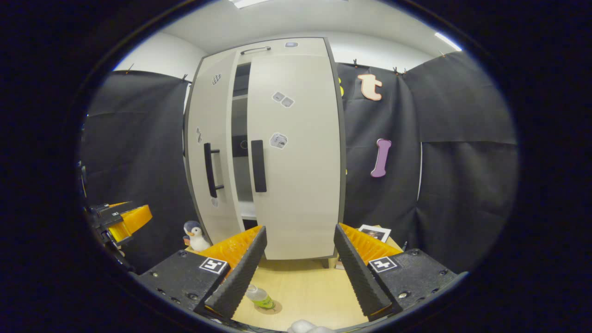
[request] Of the surface at (329, 235) and the surface at (348, 221), which is a longer way from the camera?
[reply] The surface at (348, 221) is deeper.
[request] Of the surface at (378, 106) and the surface at (244, 269), which is a longer way from the camera?
[reply] The surface at (378, 106) is deeper.
[request] Of the surface at (402, 186) and the surface at (329, 267), which is a longer way from the camera?
[reply] The surface at (402, 186) is deeper.
